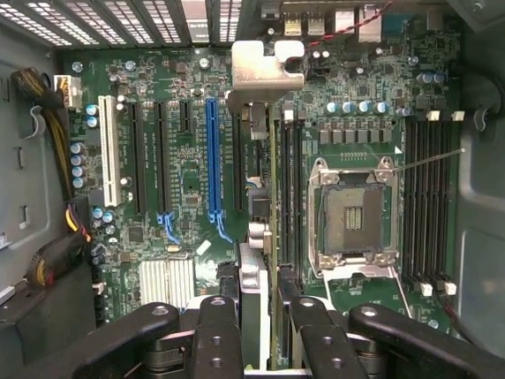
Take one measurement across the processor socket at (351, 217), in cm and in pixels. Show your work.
Physical size ≈ 8.6 cm
Opposite edges: (351, 168), (353, 273)
Size in pixels = √((353 − 351)² + (273 − 168)²) = 105 px
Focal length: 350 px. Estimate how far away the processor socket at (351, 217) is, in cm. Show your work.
Depth = focal length × physical size / size in pixels = 350 × 8.6 / 105 = 28.7 cm
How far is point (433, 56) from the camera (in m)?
0.283
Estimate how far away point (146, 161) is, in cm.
28.0
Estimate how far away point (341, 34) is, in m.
0.257
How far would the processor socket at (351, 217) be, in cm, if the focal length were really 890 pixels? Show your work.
Depth = focal length × physical size / size in pixels = 890 × 8.6 / 105 = 72.9 cm
